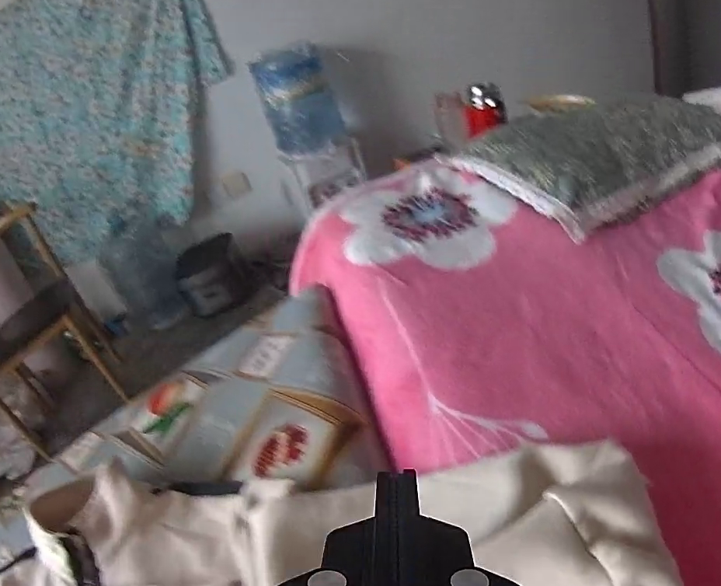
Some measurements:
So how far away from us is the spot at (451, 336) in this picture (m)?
0.409
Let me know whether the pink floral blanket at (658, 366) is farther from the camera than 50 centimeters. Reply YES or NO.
NO
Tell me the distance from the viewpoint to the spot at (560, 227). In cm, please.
50.8
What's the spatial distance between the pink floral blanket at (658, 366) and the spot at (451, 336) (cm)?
17.9
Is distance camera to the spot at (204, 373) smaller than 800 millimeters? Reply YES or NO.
YES
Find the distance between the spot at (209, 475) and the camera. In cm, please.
39.4
